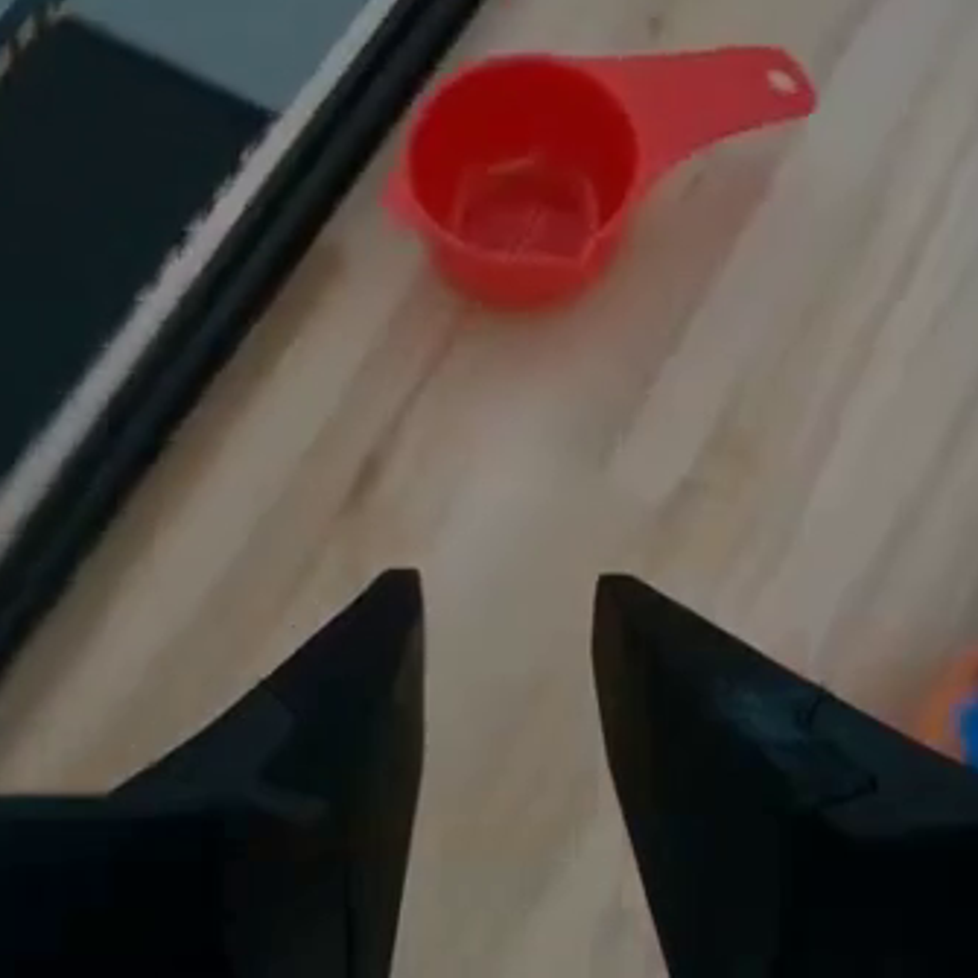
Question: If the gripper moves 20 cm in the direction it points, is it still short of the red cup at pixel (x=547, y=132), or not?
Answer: Yes.

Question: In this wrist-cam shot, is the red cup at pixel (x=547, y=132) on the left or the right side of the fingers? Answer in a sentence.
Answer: To bring the tool in line with the red cup at pixel (x=547, y=132), nudge it right.

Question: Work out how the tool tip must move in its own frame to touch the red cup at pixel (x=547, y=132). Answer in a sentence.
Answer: The TCP reaches the red cup at pixel (x=547, y=132) after a tool-frame translation of 2.5 cm right, 5.1 cm up and 24.2 cm forward.

